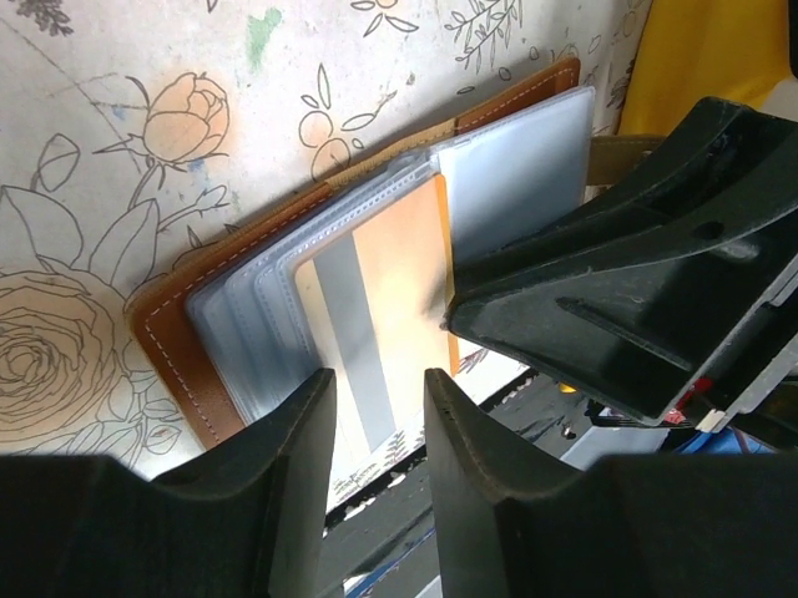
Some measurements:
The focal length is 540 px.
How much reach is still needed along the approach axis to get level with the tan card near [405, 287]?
0.9 inches.
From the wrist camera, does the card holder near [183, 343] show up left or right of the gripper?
Left.
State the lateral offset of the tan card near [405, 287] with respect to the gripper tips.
Right by 0.3 inches.
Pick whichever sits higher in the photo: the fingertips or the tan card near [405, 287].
The tan card near [405, 287].
